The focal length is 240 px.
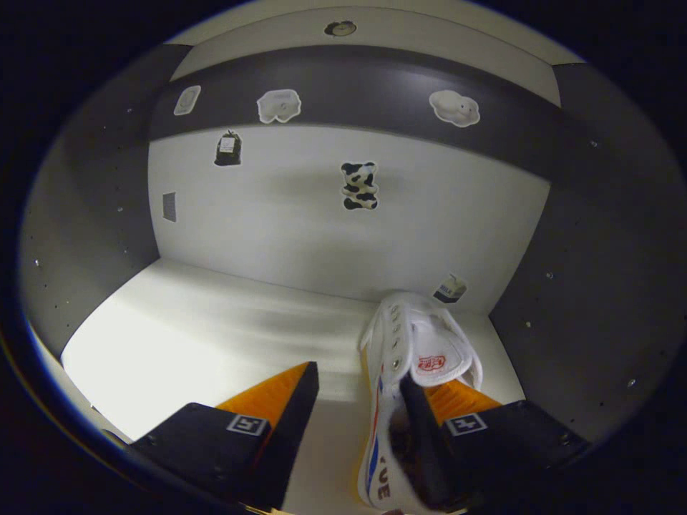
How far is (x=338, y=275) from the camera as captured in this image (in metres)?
0.253

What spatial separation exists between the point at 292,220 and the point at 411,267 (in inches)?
5.37

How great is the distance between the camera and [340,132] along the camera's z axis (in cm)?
18.0

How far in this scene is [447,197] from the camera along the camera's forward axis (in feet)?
0.637

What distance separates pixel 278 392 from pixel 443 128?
0.837 ft

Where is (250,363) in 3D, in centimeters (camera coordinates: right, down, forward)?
(-8.1, 10.0, 16.4)

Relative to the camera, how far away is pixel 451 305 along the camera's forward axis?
25.3 centimetres

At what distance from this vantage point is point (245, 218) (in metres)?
0.234

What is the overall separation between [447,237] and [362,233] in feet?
0.284

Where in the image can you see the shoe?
[415, 357]

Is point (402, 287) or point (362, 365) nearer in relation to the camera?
point (362, 365)

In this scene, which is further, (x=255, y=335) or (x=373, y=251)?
(x=373, y=251)

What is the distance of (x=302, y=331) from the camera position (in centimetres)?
21.0

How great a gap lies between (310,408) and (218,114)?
0.307 metres

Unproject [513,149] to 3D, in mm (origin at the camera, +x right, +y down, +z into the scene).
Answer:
(163, -123, 155)

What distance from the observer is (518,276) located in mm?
209

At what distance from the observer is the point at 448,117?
156 mm
